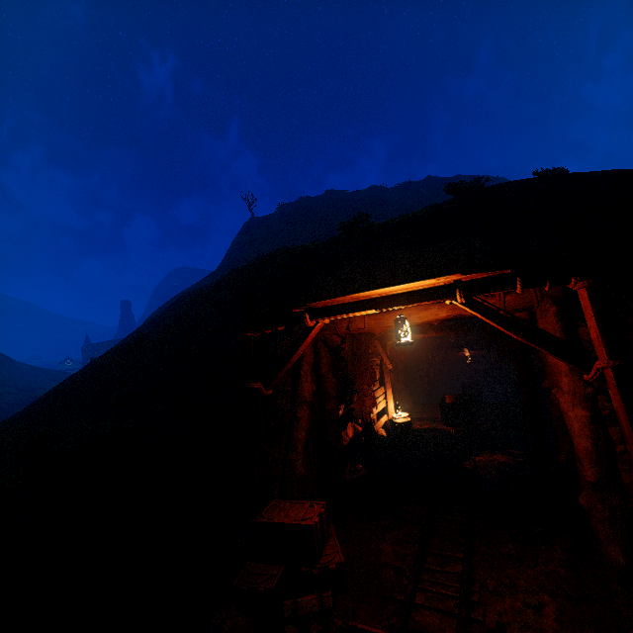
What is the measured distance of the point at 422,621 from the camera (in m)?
4.14

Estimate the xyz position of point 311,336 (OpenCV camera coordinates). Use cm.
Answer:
(-9, 34, 525)

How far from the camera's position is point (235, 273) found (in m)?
14.0

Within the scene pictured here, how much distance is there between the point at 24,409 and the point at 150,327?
603cm

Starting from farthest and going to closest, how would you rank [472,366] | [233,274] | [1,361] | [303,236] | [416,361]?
[1,361] → [303,236] → [472,366] → [416,361] → [233,274]

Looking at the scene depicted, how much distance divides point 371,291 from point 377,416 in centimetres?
890

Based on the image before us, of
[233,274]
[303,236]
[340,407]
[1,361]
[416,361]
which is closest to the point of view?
[340,407]

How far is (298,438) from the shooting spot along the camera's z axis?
6480 mm

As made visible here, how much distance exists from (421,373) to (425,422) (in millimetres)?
6315

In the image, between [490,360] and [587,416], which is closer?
[587,416]

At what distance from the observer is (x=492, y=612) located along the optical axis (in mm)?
4195

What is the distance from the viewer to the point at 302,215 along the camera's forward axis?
3750cm

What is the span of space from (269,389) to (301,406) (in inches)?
55.2

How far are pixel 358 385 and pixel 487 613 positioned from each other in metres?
5.46

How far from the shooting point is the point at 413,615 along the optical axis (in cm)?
424

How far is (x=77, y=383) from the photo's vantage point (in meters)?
11.9

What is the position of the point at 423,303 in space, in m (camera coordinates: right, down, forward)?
(1.41, -0.18, 4.17)

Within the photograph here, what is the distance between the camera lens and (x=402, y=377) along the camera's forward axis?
15016 mm

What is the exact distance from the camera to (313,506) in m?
5.36

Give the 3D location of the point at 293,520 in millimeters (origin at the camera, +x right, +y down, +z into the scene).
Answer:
(-369, 3239, 5020)

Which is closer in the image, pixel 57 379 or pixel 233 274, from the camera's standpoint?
pixel 233 274

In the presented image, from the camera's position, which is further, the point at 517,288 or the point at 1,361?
the point at 1,361

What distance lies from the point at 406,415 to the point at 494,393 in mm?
33408
